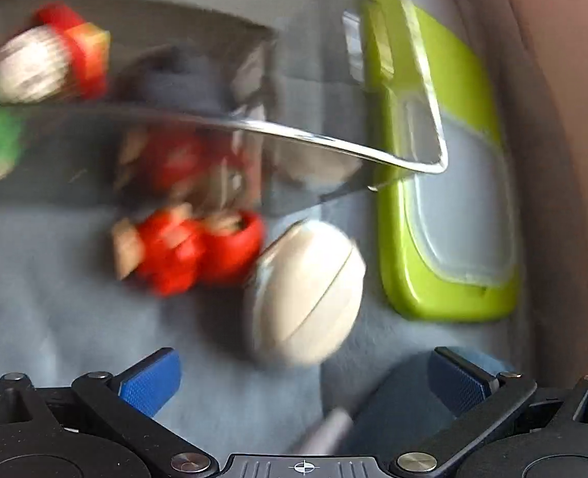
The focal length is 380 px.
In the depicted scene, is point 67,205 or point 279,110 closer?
point 67,205

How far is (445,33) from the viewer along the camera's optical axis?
0.42m

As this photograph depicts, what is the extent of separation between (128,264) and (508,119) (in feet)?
1.69

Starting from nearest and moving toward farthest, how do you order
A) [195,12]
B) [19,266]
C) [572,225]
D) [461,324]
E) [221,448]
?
[19,266]
[221,448]
[195,12]
[461,324]
[572,225]

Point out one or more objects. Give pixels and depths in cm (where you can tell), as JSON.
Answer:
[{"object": "clear plastic bin", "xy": [426, 124]}, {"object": "dark plush", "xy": [184, 86]}, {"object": "red hat", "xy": [90, 64], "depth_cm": 17.4}, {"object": "jeans-clad leg", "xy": [401, 402], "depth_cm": 23.6}, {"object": "cream oval case", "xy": [305, 291], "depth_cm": 22.8}, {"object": "lime-green lid", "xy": [452, 186], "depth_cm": 35.7}]

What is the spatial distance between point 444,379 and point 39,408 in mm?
118

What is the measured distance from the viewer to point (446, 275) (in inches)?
12.59

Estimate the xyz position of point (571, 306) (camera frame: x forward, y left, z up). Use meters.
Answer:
(0.396, -0.356, -0.083)

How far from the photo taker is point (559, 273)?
16.26 inches

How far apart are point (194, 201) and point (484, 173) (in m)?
0.33

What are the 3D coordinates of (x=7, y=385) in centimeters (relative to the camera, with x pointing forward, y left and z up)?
(7.5, 7.6, -3.7)

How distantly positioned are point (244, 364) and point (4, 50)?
0.816ft

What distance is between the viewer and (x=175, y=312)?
23.6cm

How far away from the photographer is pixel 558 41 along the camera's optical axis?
42.3cm

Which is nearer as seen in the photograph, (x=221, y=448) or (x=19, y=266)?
(x=19, y=266)

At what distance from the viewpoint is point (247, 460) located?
2.43 inches

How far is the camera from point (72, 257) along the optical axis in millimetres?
207

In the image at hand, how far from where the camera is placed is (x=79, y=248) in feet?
0.69
